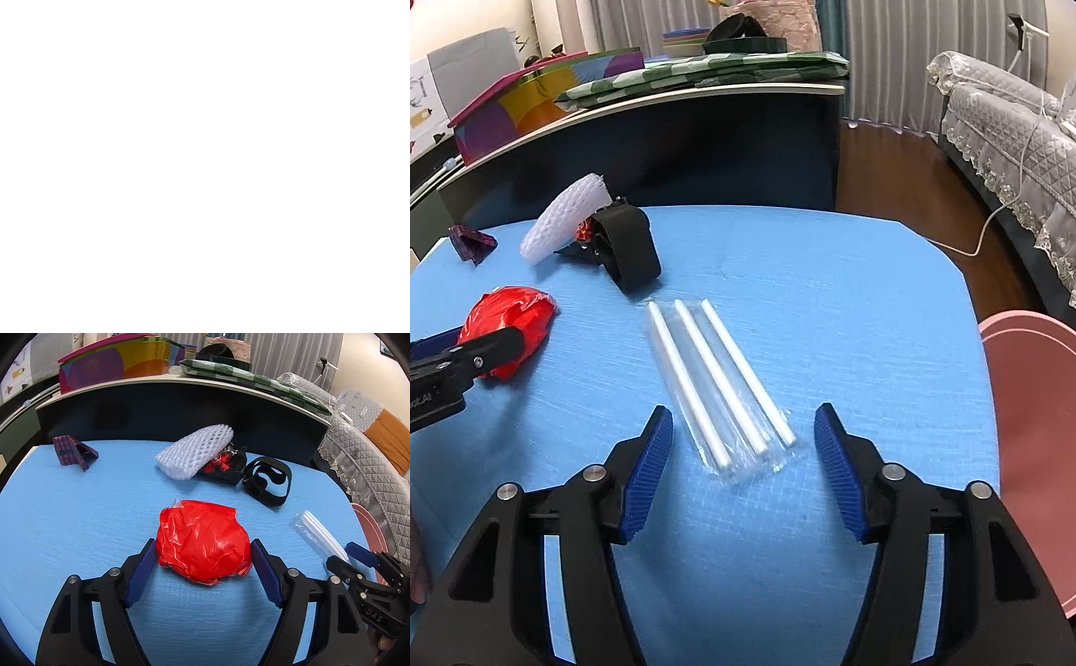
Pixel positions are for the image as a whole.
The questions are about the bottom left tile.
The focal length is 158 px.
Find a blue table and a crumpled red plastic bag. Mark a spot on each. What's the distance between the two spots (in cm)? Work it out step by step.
Blue table: at (77, 525), depth ~ 12.2 cm
Crumpled red plastic bag: at (205, 540), depth ~ 10.3 cm
Offset in the image plane ~ 13.2 cm
Depth offset = 12.2 - 10.3 = 1.9 cm
Total distance = sqrt(offset in the image plane**2 + depth offset**2) = sqrt(13.2**2 + 1.9**2) = 13.3 cm
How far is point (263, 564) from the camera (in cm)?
8.8
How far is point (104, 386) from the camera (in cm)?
15.1
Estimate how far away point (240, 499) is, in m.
0.175
